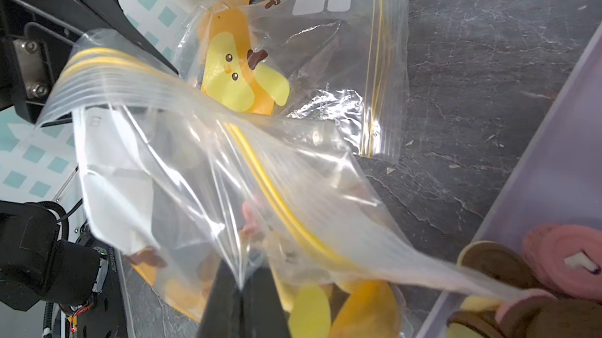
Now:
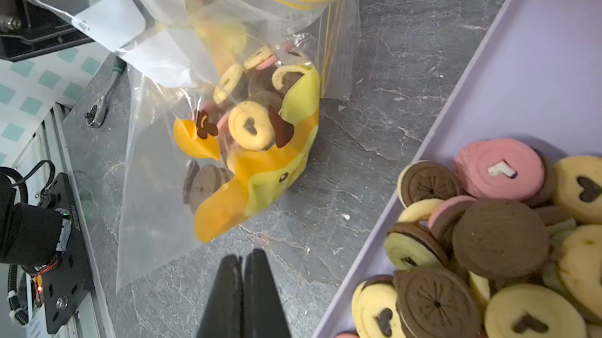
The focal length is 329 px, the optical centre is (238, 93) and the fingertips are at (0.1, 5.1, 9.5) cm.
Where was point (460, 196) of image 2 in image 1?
[532, 289]
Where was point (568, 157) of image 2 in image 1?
out of view
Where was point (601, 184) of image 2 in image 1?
out of view
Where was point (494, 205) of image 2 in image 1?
[576, 307]
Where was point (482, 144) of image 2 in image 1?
[555, 228]
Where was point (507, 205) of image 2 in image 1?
[593, 311]
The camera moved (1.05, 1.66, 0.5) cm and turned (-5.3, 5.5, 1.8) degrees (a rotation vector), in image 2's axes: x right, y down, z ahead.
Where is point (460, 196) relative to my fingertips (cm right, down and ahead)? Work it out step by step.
Match in image 1: (532, 289)
Lens distortion: small, but non-square pixels can throw off triangulation
Depth by eye ≈ 16.3 cm
Right of the camera ≈ 11.0 cm
Down from the camera ≈ 4.8 cm
From the fingertips = (right, down, depth) - fingertips = (11.0, 4.8, 16.3) - (0.1, 5.1, 9.5) = (10.9, -0.3, 6.8) cm
Between the fingers? no
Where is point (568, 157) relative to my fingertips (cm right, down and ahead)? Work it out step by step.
Match in image 1: out of view, so can't triangulate
Depth by eye ≈ 16.4 cm
Right of the camera ≈ 16.5 cm
Down from the camera ≈ 3.0 cm
From the fingertips = (right, down, depth) - fingertips = (16.5, 3.0, 16.4) - (0.1, 5.1, 9.5) = (16.4, -2.1, 6.9) cm
Between the fingers? no
